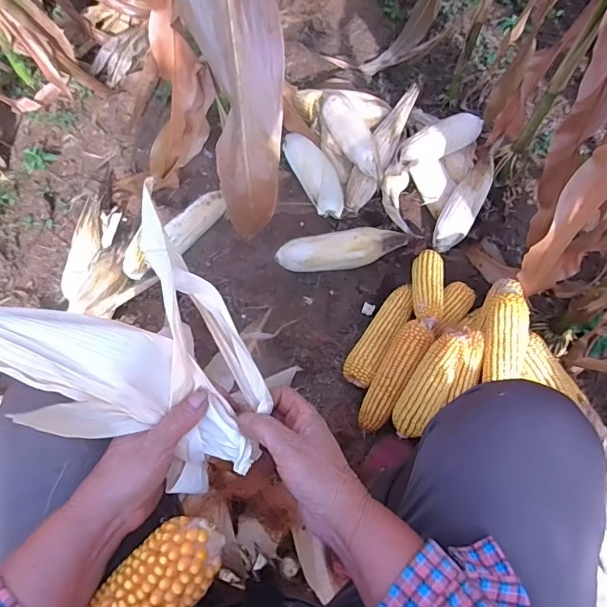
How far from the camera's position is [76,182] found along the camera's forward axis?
1.230 meters

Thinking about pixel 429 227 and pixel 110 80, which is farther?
pixel 110 80

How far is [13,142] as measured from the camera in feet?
4.268

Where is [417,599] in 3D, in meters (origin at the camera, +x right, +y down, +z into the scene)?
(0.075, 0.194, 0.292)

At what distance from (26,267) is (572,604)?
1.218 metres

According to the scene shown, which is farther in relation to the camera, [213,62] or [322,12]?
[322,12]

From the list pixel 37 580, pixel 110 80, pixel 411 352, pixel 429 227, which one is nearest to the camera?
pixel 37 580

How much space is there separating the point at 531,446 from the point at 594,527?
0.074 metres

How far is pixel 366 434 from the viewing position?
0.813m

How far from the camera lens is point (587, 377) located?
2.811 ft

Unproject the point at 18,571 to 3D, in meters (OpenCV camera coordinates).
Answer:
(-0.192, 0.181, 0.299)

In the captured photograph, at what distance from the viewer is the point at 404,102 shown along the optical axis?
1020 mm

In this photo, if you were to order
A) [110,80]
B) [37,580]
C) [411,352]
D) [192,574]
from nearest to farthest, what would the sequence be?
[37,580] < [192,574] < [411,352] < [110,80]

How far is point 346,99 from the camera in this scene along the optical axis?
1.019m

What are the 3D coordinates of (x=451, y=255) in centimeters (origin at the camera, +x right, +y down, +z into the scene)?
(32.1, -10.4, 96.2)

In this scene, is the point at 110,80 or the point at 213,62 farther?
the point at 110,80

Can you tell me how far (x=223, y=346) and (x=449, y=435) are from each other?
231 millimetres

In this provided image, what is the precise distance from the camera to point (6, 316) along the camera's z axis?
0.329 metres

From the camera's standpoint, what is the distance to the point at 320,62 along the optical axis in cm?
129.9

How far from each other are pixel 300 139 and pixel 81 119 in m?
0.745

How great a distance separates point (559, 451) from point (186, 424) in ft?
1.023

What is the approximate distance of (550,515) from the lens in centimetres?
35.6

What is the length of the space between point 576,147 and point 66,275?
101.5cm
